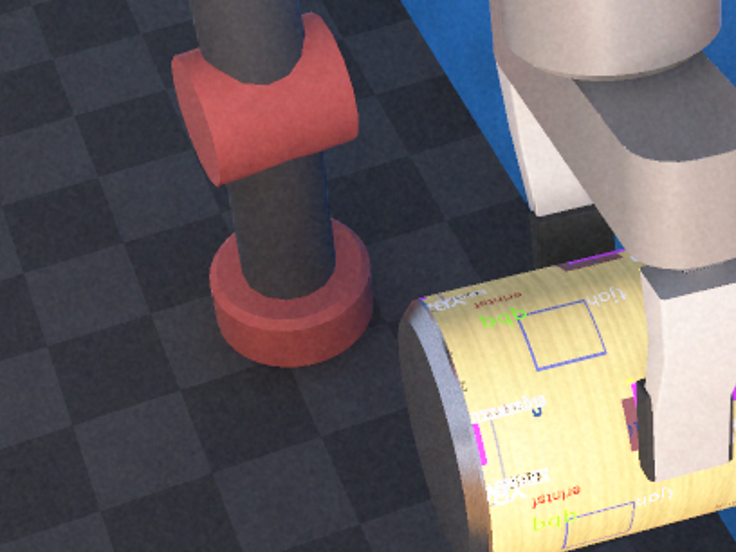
> Depth comparison between the surface at (231,175) and the can near (567,401): which is farther?
surface at (231,175)
> Depth comparison between the surface at (395,165) and the surface at (592,246): which is farther?
surface at (395,165)
> Depth comparison between the surface at (235,94) and the surface at (206,188): which is farther?
surface at (206,188)
> How far is the surface at (206,188) from the can near (567,401)? (in mm) Roughly is fine. Number only.
554
> Depth of the surface at (312,302) from the viewer? (in mm) Roughly is fine. Number only.
865
> From the surface at (262,300), how far is the surface at (235,94)? (in mm) Roughly is fine. Number only.
134
> How far away does the surface at (262,300) sit from the point where this was shot? (in mm) Roughly is fine. Number only.
869
